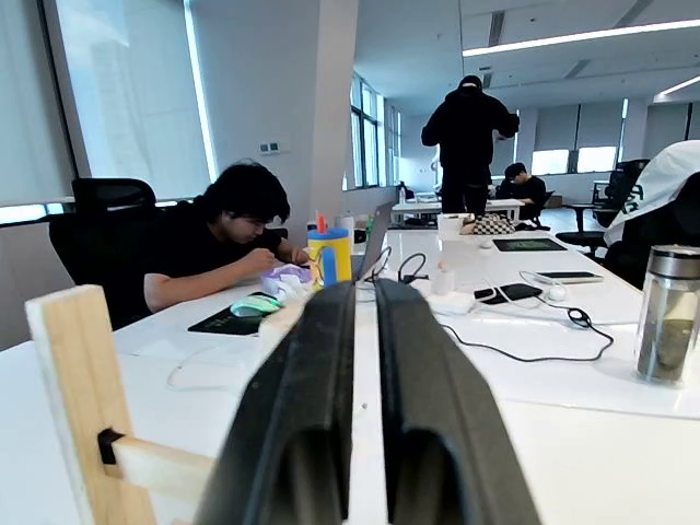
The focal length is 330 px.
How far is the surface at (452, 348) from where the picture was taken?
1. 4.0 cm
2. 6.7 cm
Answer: 2.
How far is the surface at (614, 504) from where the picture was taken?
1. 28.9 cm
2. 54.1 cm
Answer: 1.
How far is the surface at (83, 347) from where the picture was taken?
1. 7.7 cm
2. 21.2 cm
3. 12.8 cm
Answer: 2.
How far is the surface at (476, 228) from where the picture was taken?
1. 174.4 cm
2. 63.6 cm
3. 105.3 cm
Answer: 1.
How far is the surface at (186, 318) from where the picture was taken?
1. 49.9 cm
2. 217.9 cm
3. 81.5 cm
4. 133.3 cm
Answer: 3.
